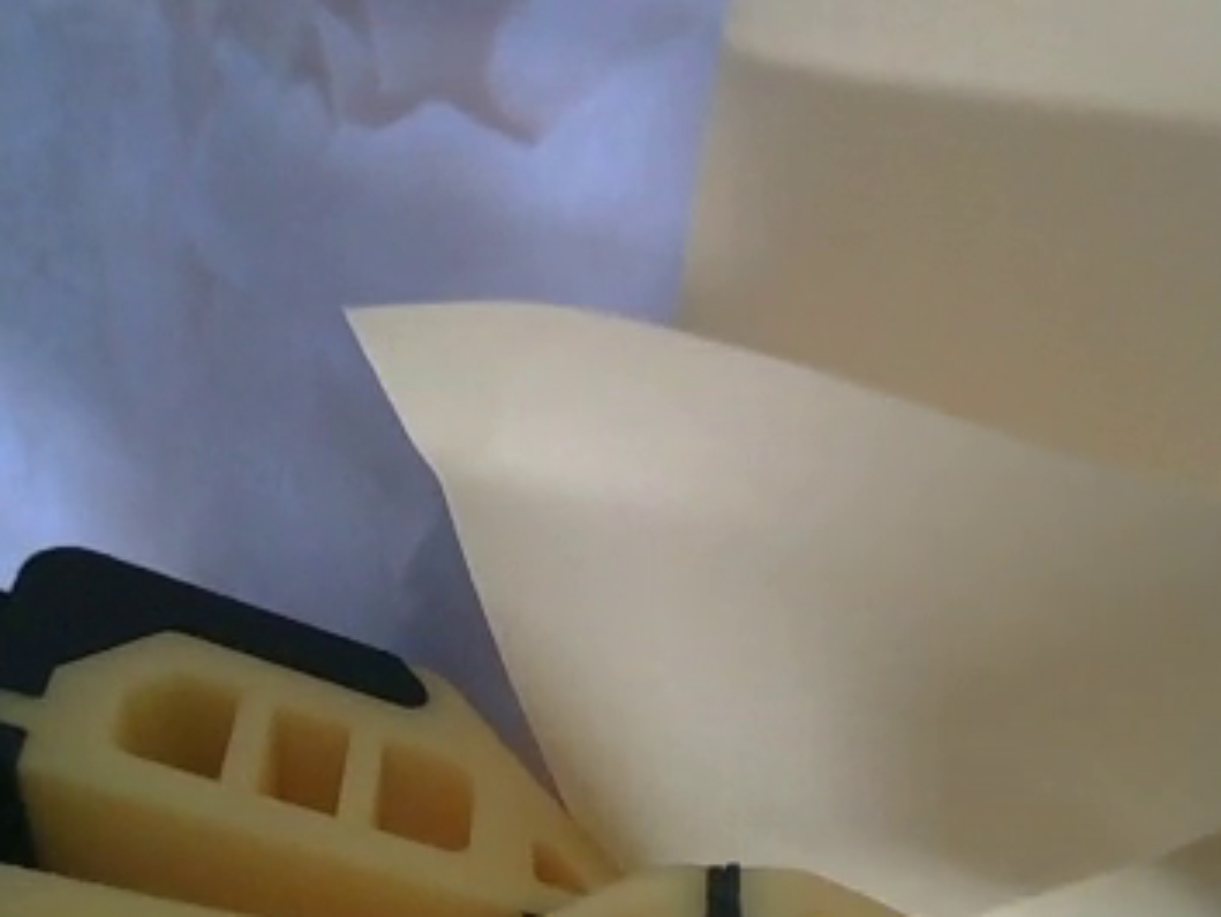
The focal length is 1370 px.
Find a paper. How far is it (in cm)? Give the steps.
Position in the image: (869, 735)
Opposite edges: (973, 911), (1070, 458)
Span in the image = sqrt((1070 - 973)^2 + (911 - 458)^2) = 463 px
True span: about 3.8 cm
Distance from the camera = focal length * true span / span in the image = 1370 * 3.8 / 463 = 11.2 cm
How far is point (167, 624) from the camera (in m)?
0.126
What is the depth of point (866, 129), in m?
0.114
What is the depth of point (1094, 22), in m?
0.101
